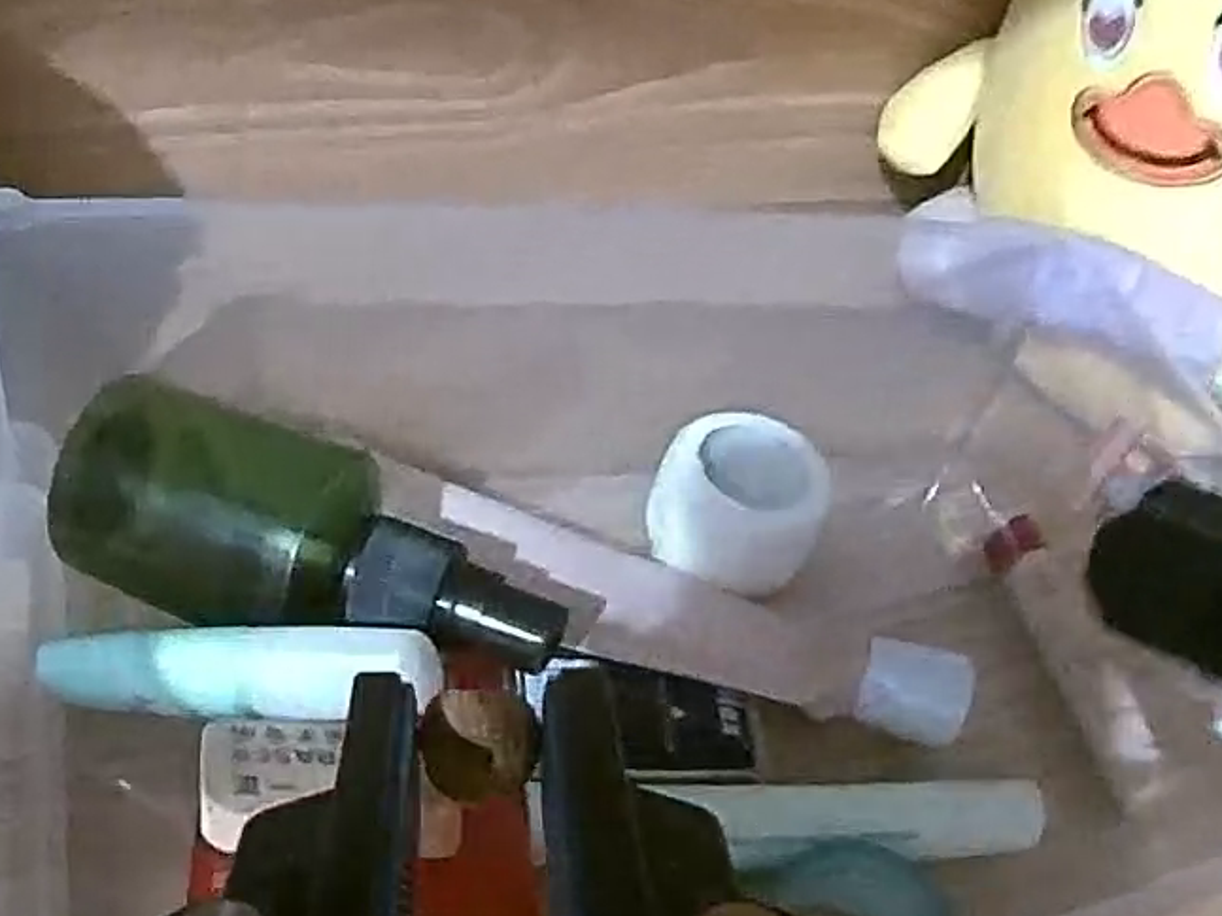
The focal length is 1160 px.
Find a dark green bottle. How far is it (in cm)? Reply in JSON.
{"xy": [218, 512], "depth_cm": 19.6}
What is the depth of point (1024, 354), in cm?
28.2
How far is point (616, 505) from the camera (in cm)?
27.2
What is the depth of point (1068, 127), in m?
0.284
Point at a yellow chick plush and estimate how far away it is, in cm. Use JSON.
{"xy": [1215, 78], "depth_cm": 24.6}
